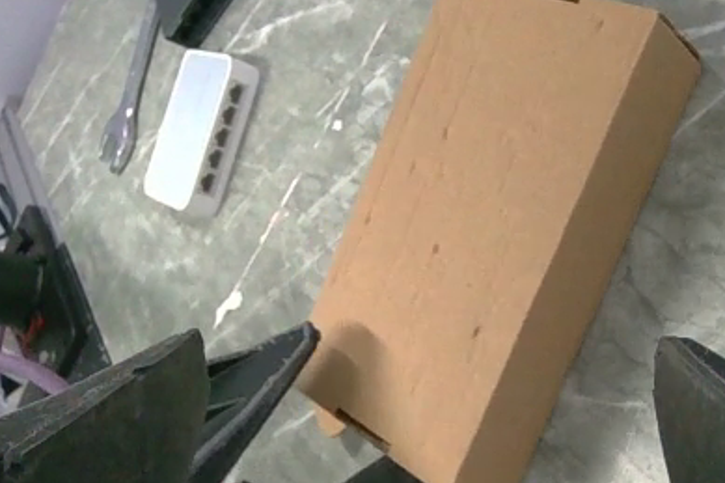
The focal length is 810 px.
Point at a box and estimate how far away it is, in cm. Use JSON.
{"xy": [554, 71], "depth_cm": 28.5}
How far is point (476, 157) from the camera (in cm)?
30.2
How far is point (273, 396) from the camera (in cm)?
29.2
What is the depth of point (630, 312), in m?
0.307
